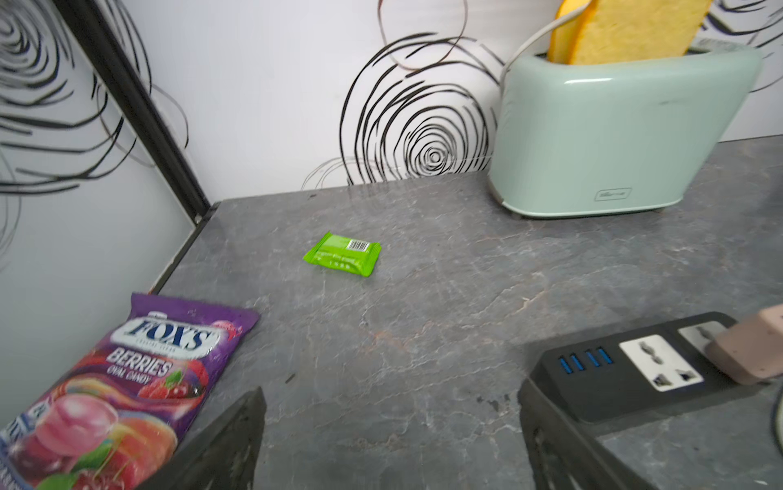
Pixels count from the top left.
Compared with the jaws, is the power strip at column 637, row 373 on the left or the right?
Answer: right
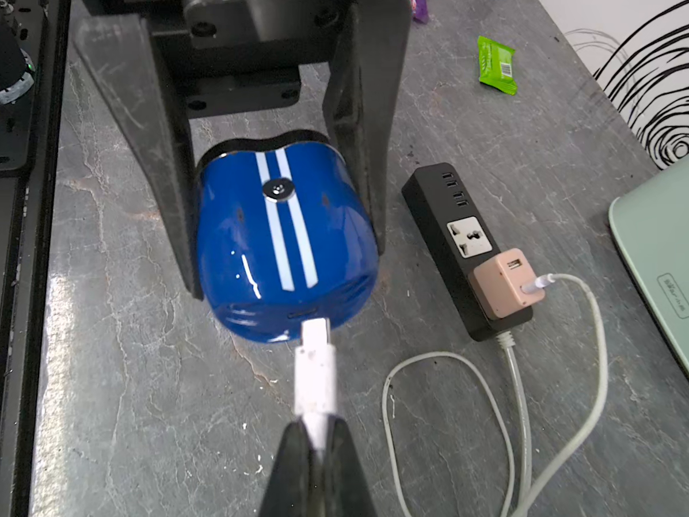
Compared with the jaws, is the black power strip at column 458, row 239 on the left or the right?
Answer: right
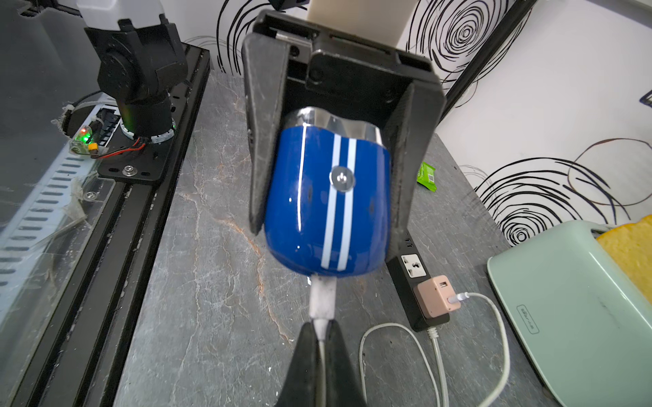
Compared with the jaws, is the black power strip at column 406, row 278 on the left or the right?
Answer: right
